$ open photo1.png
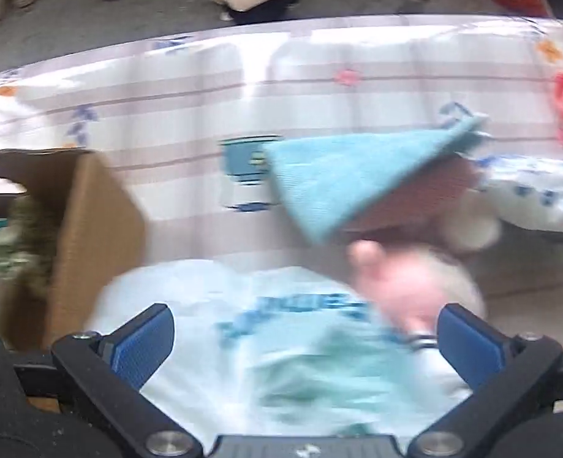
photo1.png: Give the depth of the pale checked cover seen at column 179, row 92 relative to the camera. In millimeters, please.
439 mm

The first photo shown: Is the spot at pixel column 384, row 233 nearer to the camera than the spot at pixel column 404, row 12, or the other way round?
the spot at pixel column 384, row 233

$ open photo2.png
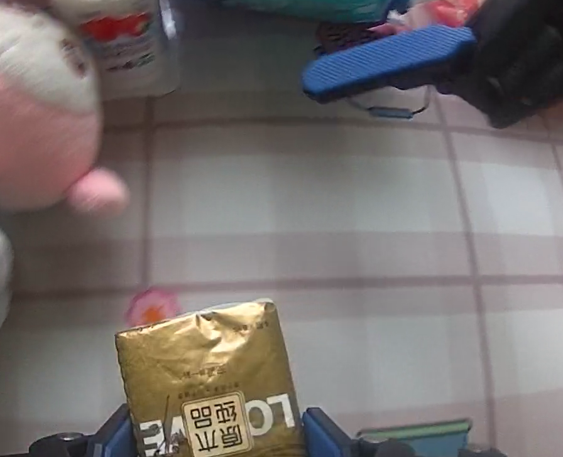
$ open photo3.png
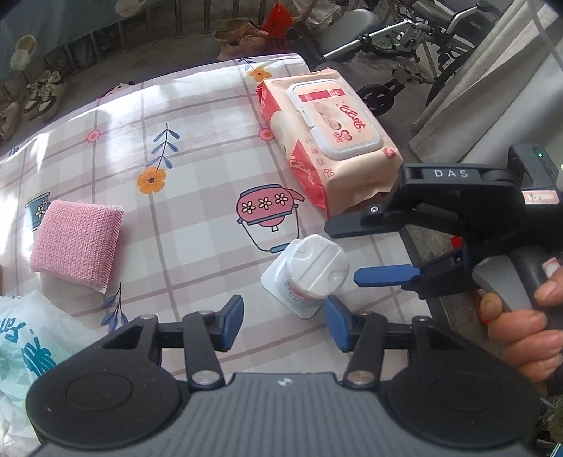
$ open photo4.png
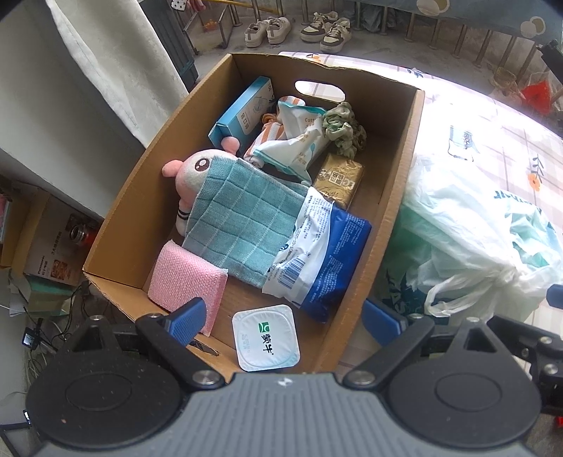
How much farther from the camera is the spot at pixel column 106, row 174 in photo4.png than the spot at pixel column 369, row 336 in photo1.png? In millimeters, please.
430 mm

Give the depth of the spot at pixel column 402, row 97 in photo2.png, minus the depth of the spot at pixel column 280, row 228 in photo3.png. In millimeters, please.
-43 mm

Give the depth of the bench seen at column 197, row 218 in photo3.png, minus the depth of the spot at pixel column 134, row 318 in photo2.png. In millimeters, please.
87 mm

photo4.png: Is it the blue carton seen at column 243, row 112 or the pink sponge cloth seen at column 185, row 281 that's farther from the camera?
the blue carton

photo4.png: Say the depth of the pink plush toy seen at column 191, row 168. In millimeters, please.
318 mm

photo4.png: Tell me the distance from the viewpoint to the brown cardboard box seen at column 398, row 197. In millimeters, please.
230 mm

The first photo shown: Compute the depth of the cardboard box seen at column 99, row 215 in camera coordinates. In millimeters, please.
293 mm

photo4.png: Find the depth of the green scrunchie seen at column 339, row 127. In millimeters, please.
329 mm

